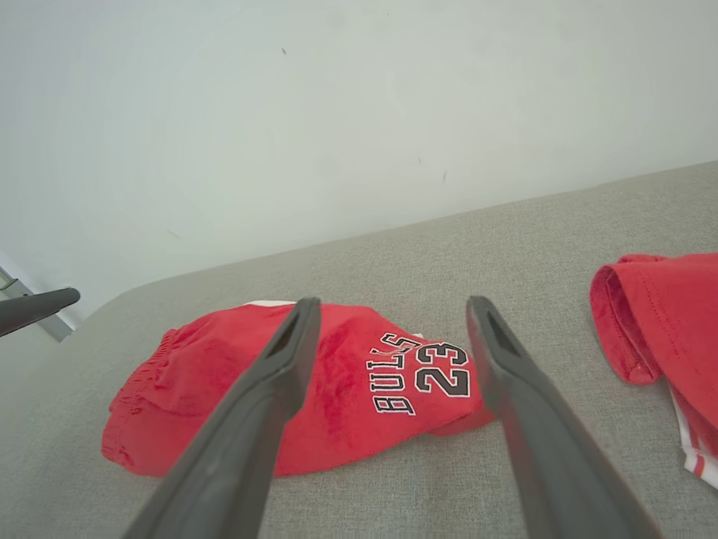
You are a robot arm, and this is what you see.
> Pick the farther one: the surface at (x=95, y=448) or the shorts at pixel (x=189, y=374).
surface at (x=95, y=448)
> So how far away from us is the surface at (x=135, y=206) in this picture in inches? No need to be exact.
31
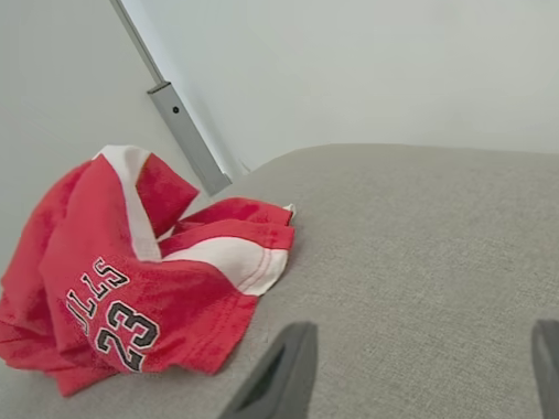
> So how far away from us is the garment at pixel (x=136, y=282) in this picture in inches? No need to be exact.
13
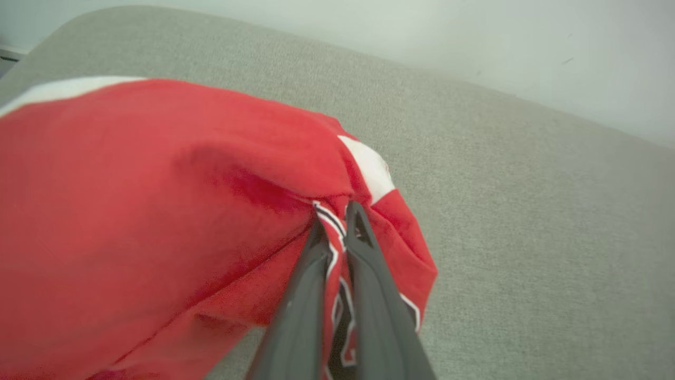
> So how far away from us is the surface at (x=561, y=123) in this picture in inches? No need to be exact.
10
